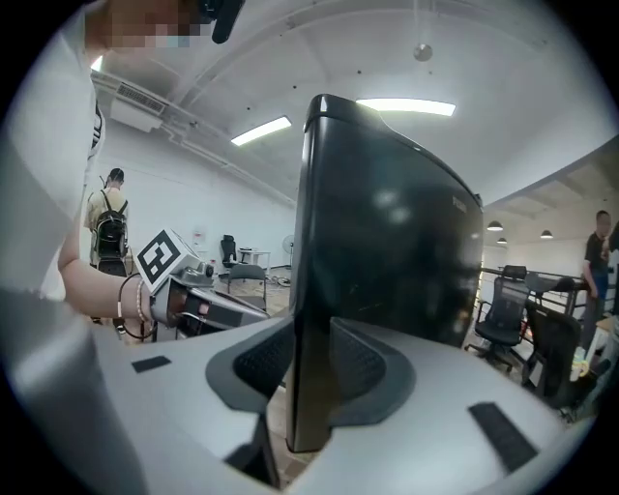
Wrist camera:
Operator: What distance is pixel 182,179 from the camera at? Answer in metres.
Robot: around 2.50 metres
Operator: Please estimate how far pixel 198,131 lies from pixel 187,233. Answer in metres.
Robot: around 2.34 metres
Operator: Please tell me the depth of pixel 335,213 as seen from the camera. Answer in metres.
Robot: around 0.10 metres
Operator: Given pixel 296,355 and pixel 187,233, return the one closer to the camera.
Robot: pixel 296,355
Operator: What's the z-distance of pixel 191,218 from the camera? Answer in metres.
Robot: around 2.82 metres
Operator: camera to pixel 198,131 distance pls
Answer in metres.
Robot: around 2.23 metres
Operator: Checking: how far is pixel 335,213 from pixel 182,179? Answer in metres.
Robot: around 4.10 metres
